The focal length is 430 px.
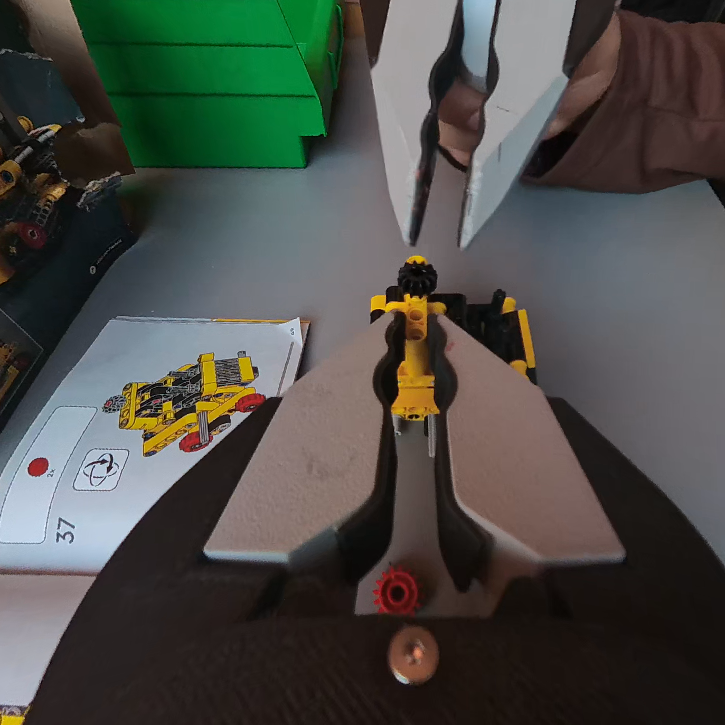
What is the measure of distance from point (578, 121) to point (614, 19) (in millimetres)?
51

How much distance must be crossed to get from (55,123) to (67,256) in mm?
60

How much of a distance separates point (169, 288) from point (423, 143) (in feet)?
0.56

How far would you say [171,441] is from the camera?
0.605 ft

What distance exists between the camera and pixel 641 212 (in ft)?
0.83

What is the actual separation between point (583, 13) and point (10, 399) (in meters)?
0.27

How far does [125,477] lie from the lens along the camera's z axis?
0.18 m

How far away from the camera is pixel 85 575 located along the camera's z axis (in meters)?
0.17

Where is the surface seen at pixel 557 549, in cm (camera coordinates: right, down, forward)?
(3.0, 2.8, 6.2)

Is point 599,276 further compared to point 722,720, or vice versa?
point 599,276

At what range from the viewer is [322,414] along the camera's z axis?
0.09 m

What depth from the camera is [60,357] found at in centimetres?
22.9

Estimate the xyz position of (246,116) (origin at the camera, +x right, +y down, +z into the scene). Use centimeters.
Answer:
(-6.7, -14.9, 26.7)

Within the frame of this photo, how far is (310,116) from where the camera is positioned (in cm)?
26.1

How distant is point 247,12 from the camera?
8.49 inches
